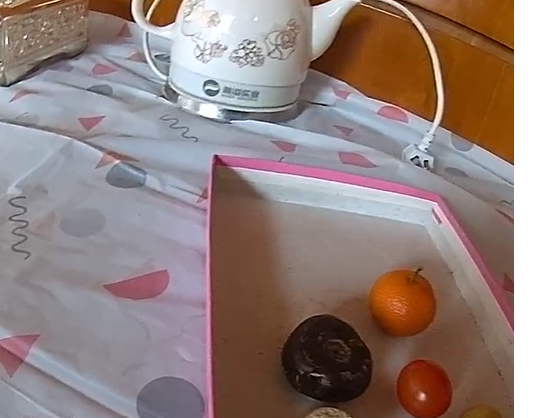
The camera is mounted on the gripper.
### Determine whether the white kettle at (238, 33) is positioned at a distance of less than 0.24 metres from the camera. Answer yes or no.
No

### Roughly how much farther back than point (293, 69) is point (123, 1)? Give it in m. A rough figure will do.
The camera's distance to point (123, 1) is greater than its distance to point (293, 69) by 0.18 metres.

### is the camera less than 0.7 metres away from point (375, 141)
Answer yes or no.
Yes

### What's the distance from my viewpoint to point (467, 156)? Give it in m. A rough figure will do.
Point (467, 156) lies at roughly 0.52 metres from the camera.

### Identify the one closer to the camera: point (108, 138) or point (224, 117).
Between point (108, 138) and point (224, 117), the one that comes first in depth is point (108, 138).

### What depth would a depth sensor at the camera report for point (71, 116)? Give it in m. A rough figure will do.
The image puts point (71, 116) at a depth of 0.42 metres.

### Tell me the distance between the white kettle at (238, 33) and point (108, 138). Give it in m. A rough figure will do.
distance from the white kettle at (238, 33) to point (108, 138) is roughly 0.16 metres

